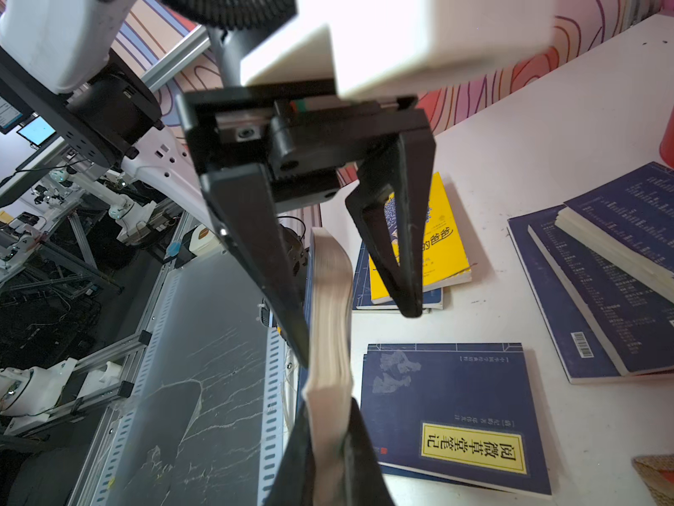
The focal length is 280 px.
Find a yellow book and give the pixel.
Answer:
(431,245)

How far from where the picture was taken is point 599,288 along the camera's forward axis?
12.11 inches

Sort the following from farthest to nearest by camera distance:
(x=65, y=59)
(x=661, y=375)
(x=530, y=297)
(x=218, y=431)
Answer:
1. (x=218, y=431)
2. (x=530, y=297)
3. (x=661, y=375)
4. (x=65, y=59)

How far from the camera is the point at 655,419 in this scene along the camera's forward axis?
256mm

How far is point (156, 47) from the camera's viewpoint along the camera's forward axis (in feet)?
1.724

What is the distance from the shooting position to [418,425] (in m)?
0.328

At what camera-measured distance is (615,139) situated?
16.70 inches

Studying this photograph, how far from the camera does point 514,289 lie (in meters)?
0.373

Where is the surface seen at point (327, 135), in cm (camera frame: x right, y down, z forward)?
(-0.4, -4.6, 11.8)

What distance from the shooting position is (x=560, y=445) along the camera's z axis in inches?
10.81

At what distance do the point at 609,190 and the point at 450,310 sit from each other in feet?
0.748

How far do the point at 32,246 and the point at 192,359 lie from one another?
287.1 cm

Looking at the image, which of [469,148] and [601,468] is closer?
[601,468]

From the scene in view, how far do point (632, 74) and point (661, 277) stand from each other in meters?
0.395

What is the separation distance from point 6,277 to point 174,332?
2.570m

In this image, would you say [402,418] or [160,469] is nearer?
[402,418]

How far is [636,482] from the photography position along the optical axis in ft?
0.793

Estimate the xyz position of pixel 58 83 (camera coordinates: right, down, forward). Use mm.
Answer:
(-260, -148, 259)
